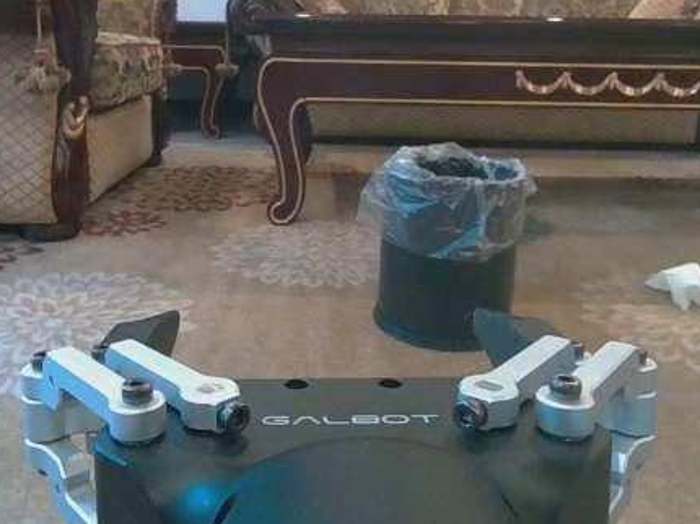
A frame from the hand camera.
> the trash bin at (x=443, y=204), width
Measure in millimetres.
Looks like 199 millimetres.
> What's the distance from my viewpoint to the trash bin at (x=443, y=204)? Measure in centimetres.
Somewhere near 92.4 centimetres.
